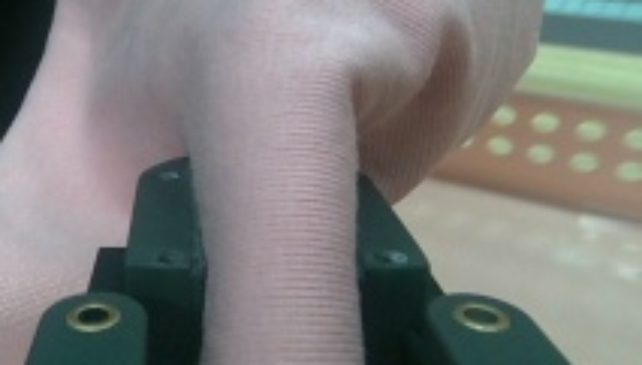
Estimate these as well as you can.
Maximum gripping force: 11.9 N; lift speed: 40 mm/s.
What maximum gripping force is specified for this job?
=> The maximum gripping force specified is 11.9 N.
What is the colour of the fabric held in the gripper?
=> Pale pink
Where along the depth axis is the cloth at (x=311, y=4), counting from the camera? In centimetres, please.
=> 8.6
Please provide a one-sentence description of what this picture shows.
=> A close-up view shows ribbed fabric bunched up and held between the dark jaws of a gripper, with a blurred surface and a strip bearing rows of round dots in the background.
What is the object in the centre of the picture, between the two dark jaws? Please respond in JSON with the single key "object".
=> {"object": "cloth"}
